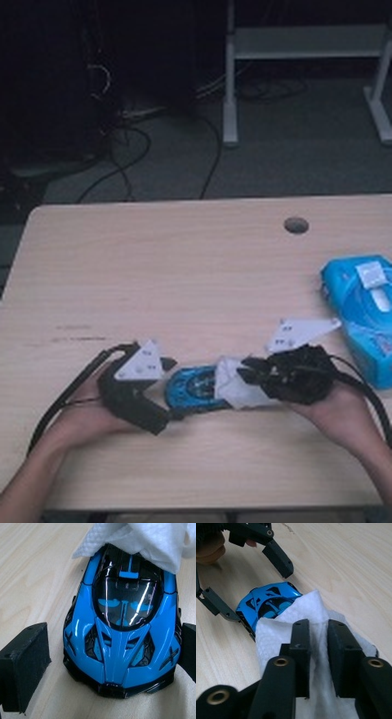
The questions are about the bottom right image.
depth of the toy car at pixel (266, 600) ... 18.1cm
the point at (325, 708) depth value ... 8.3cm
est. distance the toy car at pixel (266, 600) to the point at (325, 708) ... 12.4cm
depth reading for the point at (346, 613) ... 19.6cm
depth of the point at (381, 627) ... 18.2cm
depth of the point at (239, 578) ... 23.8cm
the point at (206, 556) distance from viewpoint ... 21.1cm
